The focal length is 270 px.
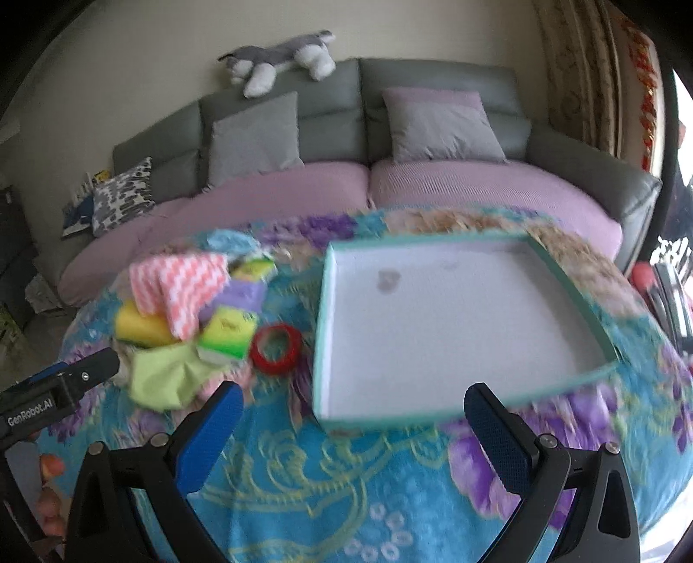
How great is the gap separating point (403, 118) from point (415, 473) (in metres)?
0.968

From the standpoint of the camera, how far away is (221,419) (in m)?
0.086

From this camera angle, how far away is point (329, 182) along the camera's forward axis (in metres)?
0.677

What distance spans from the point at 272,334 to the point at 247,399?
0.076 m

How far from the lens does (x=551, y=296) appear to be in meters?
0.260

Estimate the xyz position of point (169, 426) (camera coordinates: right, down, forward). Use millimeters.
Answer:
(-181, 120, 200)

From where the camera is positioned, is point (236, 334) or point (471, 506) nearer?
point (471, 506)

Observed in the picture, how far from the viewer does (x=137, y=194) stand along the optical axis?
898mm

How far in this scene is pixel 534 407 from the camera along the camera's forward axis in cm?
17.9

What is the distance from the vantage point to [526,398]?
0.560 feet

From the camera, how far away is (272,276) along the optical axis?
36.0 cm

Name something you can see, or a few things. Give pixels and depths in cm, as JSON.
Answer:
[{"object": "empty teal tray", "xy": [462, 325], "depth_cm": 25.5}, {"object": "red tape roll", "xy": [277, 348], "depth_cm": 26.8}, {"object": "light blue cloth", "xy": [227, 241], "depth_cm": 35.5}, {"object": "knitted cloth", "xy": [182, 286], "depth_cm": 23.1}, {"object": "purple pack", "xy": [244, 295], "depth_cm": 29.0}]

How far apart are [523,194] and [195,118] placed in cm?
145.6

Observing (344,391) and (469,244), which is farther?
(469,244)

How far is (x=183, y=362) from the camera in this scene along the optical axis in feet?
0.719

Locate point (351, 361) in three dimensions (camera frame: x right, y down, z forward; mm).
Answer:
(0, 52, 243)

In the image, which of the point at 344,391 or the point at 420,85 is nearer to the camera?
the point at 344,391

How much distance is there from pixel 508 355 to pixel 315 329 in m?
0.199
